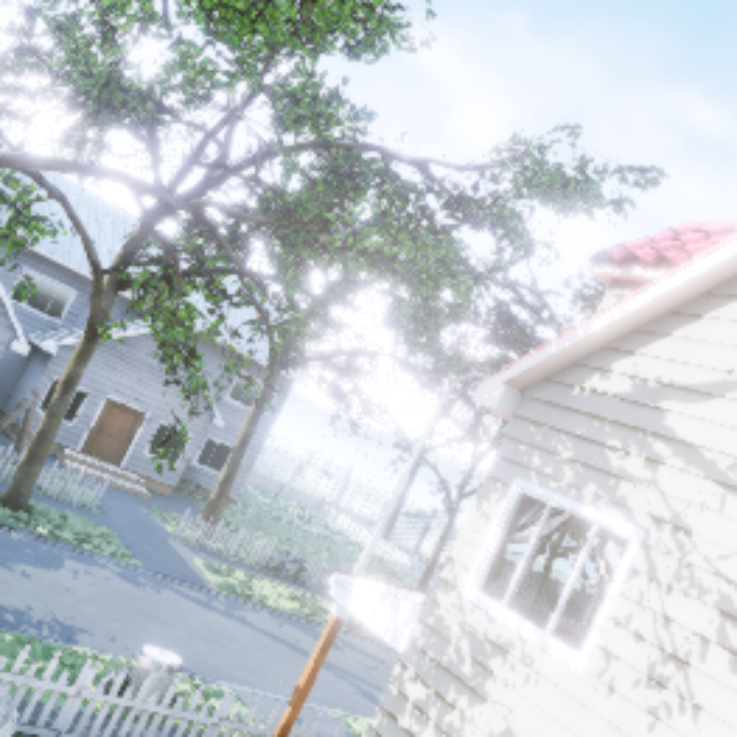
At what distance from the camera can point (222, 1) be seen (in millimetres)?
12733

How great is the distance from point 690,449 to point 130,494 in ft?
89.2

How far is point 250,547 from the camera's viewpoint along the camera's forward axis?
1274 inches

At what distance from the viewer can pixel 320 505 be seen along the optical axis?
54.9 m

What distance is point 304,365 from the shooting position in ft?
97.9

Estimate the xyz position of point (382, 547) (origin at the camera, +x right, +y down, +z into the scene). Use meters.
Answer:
(1.06, 9.63, 47.84)

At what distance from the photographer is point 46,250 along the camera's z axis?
34.8 metres

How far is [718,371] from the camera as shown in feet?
26.0

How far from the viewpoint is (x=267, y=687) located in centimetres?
1866

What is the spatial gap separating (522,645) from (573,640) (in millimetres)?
2386

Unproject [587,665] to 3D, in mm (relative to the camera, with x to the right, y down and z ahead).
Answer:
(1979, 2662, 7706)

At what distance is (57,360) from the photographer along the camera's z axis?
1304 inches

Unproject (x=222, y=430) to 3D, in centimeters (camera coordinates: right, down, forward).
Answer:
(-583, 270, 3930)

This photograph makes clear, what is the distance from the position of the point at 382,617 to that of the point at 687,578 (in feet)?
14.0

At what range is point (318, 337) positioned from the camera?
57.5ft

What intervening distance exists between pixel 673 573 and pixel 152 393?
29.2 meters
